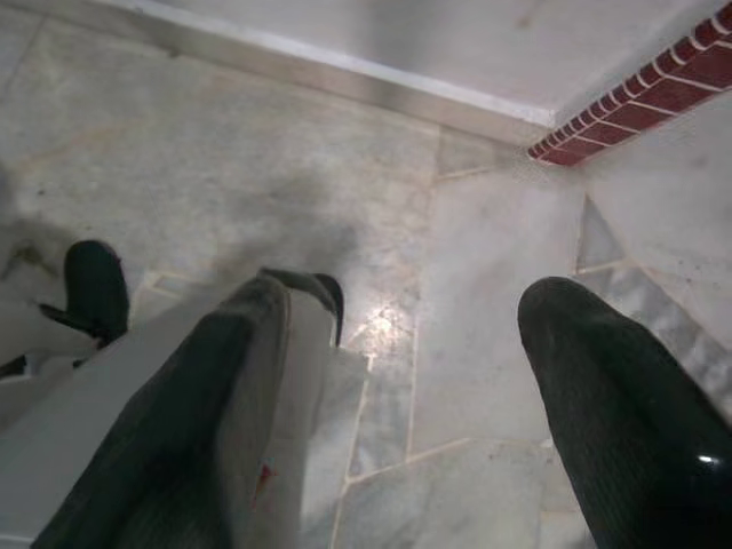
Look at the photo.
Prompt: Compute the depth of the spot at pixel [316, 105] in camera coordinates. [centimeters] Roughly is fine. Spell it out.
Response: Sixty-three centimetres

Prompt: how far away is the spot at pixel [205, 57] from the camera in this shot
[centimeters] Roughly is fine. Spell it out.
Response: Sixty-two centimetres

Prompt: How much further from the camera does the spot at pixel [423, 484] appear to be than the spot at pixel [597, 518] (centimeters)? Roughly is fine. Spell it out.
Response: Fifty-five centimetres

